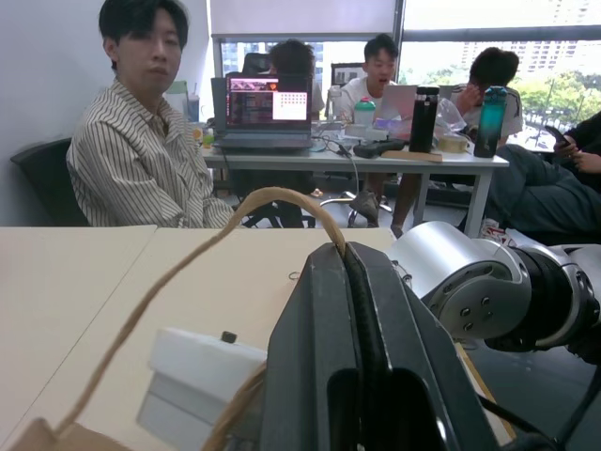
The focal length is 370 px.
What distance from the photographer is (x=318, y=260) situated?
0.269 feet

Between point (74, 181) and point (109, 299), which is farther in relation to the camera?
point (74, 181)

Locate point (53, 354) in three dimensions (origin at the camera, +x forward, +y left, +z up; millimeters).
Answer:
(383, 256, -134)

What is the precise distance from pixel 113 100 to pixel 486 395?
931mm

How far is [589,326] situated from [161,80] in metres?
0.946

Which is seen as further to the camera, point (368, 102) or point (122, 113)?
point (368, 102)

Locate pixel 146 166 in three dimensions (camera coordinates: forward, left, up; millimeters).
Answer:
(873, 360, 141)

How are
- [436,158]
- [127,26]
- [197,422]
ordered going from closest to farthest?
[197,422]
[127,26]
[436,158]

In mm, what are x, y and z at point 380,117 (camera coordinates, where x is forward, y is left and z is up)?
(1386, -303, 406)

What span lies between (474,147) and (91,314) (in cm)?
116.7

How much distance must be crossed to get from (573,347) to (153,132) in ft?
3.040

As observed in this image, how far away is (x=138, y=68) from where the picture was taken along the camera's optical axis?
34.25 inches

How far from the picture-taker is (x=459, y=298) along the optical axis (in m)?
0.196

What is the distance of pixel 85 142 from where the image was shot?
2.617 ft

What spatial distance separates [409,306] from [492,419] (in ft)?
1.024

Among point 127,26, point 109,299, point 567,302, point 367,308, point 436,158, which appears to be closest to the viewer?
point 367,308

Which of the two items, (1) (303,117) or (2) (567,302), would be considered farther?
(1) (303,117)

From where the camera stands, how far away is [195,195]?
104.9 centimetres

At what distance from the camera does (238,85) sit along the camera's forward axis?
128.2 cm

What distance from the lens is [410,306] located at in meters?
0.069

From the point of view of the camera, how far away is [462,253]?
0.656 ft

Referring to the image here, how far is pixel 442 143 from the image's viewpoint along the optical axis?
1.227 m

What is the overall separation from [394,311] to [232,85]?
4.393 ft
